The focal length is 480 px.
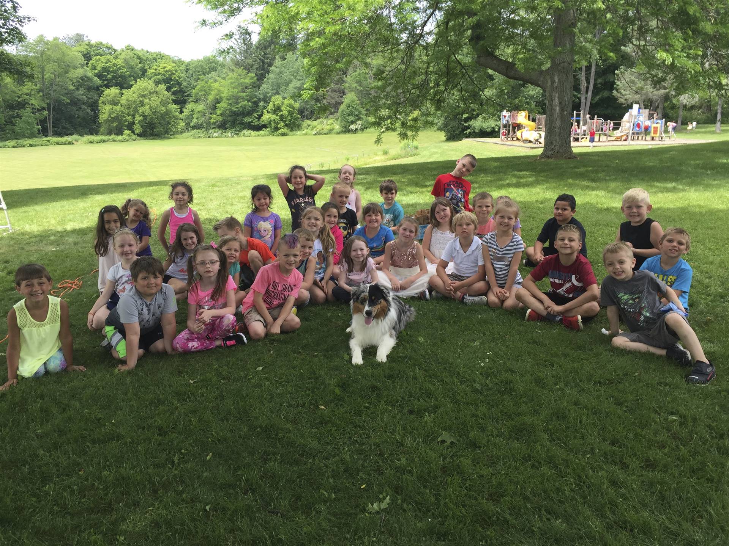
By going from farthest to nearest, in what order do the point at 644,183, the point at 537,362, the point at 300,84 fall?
the point at 300,84 → the point at 644,183 → the point at 537,362

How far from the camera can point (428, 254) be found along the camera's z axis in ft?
21.8

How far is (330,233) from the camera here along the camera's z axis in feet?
20.3

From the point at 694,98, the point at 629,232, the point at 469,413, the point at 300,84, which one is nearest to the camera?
the point at 469,413

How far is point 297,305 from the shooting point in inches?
233

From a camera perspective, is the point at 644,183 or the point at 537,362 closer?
the point at 537,362

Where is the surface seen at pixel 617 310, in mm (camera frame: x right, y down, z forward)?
(2456, 366, 4695)

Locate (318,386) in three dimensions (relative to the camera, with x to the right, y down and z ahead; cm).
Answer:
(-39, 97, 416)

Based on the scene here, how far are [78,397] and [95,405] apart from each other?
234 millimetres

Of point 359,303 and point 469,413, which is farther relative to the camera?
point 359,303

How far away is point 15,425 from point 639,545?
4222 millimetres

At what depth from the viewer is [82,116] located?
262 feet

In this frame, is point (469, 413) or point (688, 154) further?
point (688, 154)

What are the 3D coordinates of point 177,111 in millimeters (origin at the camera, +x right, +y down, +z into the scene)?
(-30827, -26633, 79875)

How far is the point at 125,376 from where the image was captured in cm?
432

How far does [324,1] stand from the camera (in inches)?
558

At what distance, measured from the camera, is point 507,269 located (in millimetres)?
5906

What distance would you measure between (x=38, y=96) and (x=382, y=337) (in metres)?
89.2

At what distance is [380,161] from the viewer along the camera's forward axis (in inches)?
1078

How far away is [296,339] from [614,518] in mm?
3273

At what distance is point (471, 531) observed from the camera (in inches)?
105

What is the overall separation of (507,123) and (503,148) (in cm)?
941

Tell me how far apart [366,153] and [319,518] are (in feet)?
105
